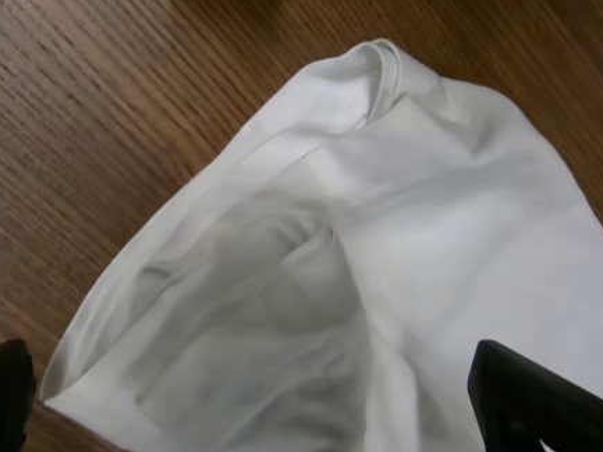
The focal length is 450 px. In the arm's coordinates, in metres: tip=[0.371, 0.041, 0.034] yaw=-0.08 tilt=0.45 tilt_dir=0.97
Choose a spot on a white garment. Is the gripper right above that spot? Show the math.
White garment: at (259, 341)
Going straight down, the gripper lands at: (217, 304)
Error right in the image ~ 0.013 m
Error up in the image ~ -0.013 m
Image right, in the arm's axes = (cos(yaw), sin(yaw)) = (cos(-0.08), sin(-0.08)) = (0.997, -0.080)
Image up, in the arm's axes = (-sin(yaw), cos(yaw)) = (0.080, 0.997)
Move = error right * image right + error up * image up = 0.013 * (0.997, -0.080) + (-0.013) * (0.080, 0.997) = (0.012, -0.014) m
Target = tip + move = (0.371, 0.041) + (0.012, -0.014) = (0.383, 0.027) m
Distance to move = sqrt(0.012**2 + (-0.014)**2) = 0.018 m
Lined up (within 0.02 m)? 0.018 < 0.02, so yes
